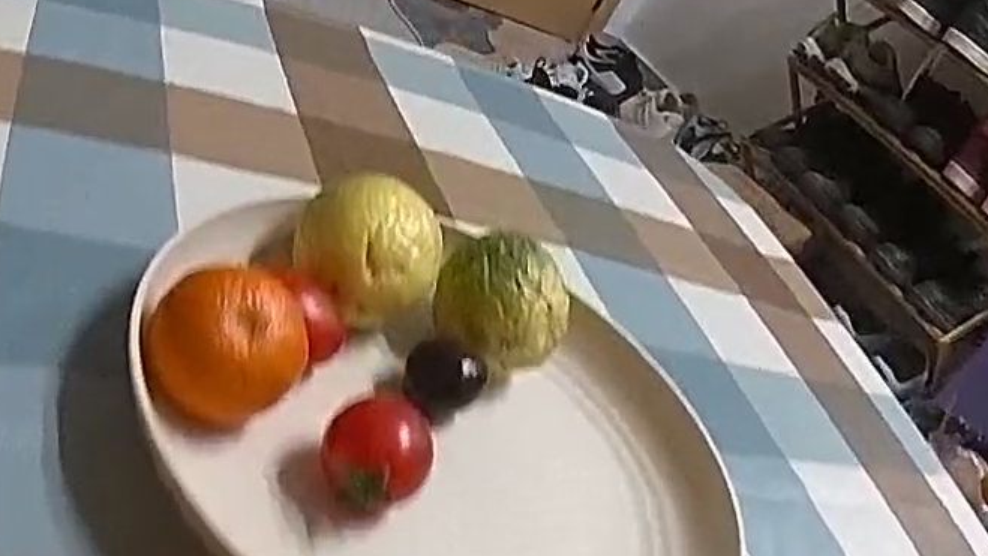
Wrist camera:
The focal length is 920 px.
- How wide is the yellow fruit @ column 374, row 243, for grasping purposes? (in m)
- 0.047 meters
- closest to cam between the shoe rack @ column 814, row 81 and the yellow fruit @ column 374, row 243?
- the yellow fruit
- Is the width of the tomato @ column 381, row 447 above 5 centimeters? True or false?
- false
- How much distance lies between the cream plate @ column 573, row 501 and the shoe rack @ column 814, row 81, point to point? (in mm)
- 1850 millimeters
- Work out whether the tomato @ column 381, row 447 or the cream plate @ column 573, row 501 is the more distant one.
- the cream plate
